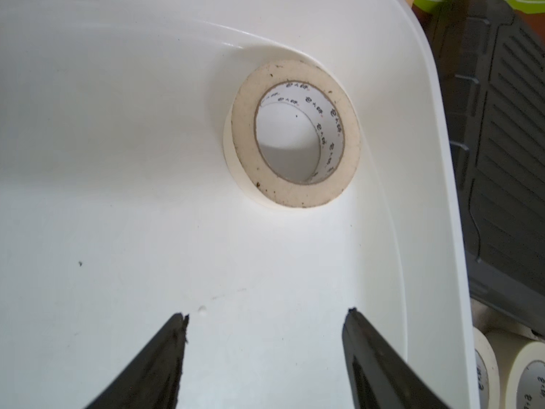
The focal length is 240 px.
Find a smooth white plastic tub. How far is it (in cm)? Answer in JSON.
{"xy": [86, 76], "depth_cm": 17.5}
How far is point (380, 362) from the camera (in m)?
0.07
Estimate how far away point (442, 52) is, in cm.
24.8
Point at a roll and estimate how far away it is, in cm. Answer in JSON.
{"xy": [295, 84], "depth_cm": 20.1}
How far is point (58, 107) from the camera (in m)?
0.17
